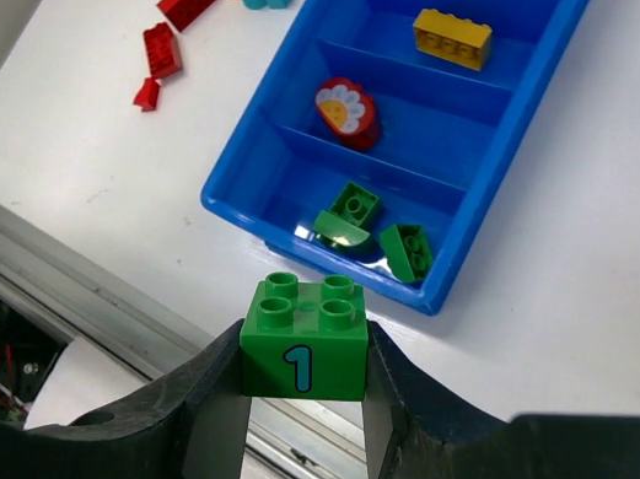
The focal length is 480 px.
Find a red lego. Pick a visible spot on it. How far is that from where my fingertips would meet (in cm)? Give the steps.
Where the fingertips would meet: at (306, 332), depth ≈ 14.9 cm
Red lego: at (162, 52), depth ≈ 51.8 cm
Forward = object depth − fingertip depth = 51.8 − 14.9 = 36.9 cm
Right of the fingertips ≈ -17.0 cm
Down from the fingertips ≈ -25.5 cm
Straight-line distance = √(forward² + right² + down²) = √(36.9² + (-17.0)² + (-25.5)²) = 48.0 cm
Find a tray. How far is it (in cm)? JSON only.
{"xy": [455, 120], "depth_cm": 41.2}
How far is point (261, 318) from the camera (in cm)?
12.5
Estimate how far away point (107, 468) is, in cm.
5.2
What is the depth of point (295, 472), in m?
0.394
